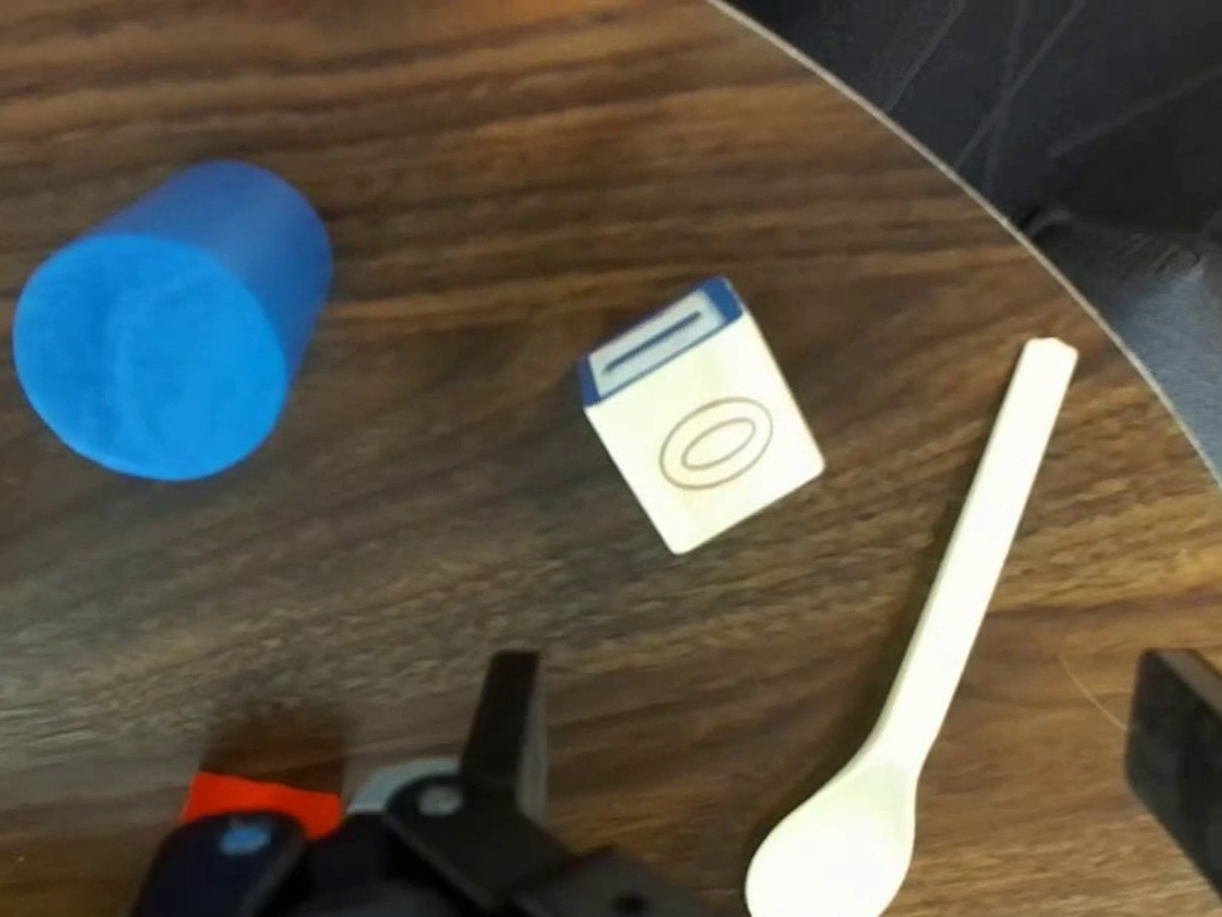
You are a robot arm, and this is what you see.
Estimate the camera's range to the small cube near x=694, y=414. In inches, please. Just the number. 6.8
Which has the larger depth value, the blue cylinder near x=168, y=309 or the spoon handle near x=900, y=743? spoon handle
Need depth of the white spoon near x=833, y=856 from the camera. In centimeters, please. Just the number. 25.4
